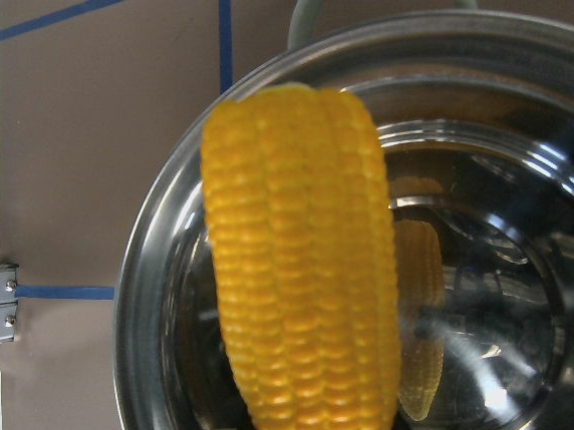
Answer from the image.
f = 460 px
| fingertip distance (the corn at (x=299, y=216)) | 8 cm |
